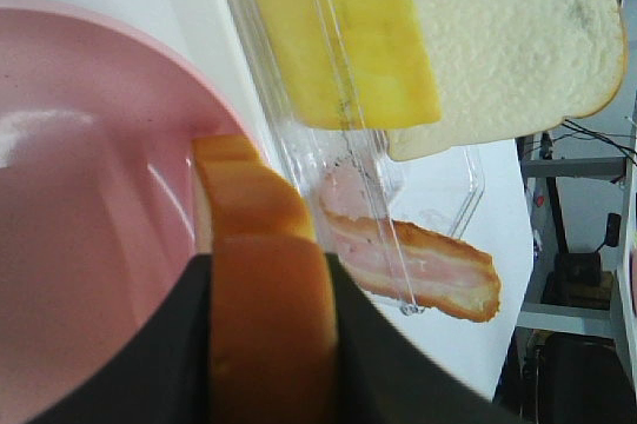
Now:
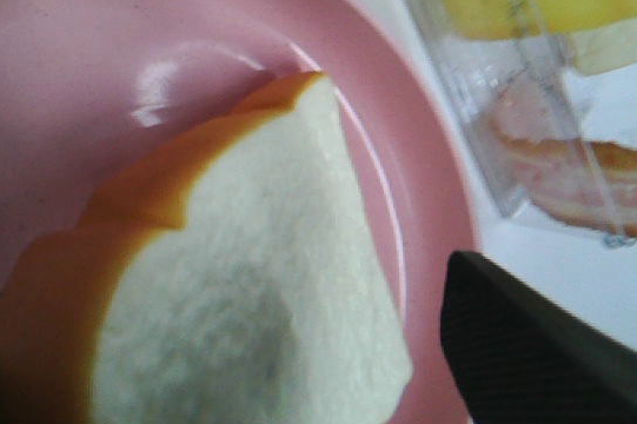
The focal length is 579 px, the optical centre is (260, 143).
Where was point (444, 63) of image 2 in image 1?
[285, 143]
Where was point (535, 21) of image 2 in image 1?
[358, 117]
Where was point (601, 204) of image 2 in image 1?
[400, 276]
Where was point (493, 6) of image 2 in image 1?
[327, 101]
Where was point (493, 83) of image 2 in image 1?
[323, 165]
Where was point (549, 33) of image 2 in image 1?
[369, 128]
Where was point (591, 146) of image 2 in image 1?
[395, 226]
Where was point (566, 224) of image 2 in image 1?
[373, 292]
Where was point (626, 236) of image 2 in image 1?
[416, 304]
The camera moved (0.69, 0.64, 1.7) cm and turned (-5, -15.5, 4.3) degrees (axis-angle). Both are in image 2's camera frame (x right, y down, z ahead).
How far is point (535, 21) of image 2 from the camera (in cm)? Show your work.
In image 1: (358, 117)
Lens distortion: small
Corrected for the turn = (358, 117) rotated by (5, 15.5, -4.3) degrees = (528, 47)
Parallax in y = 47 - 21 = 26 px
Pixels from centre = 47 - 143 = -96 px
Depth = (focal length * move down - pixels from centre * move ahead) / parallax = (579 * 0.64 - (-96) * 1.7) / 26 = (370.56 - (-163.2)) / 26 = 533.76 / 26 = 20.5 cm
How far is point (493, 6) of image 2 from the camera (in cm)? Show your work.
In image 1: (327, 101)
Lens distortion: small
Corrected for the turn = (327, 101) rotated by (5, 15.5, -4.3) degrees = (491, 33)
Parallax in y = 33 - 6 = 27 px
Pixels from centre = 33 - 143 = -110 px
Depth = (focal length * move down - pixels from centre * move ahead) / parallax = (579 * 0.64 - (-110) * 1.7) / 27 = (370.56 - (-187)) / 27 = 557.56 / 27 = 20.7 cm
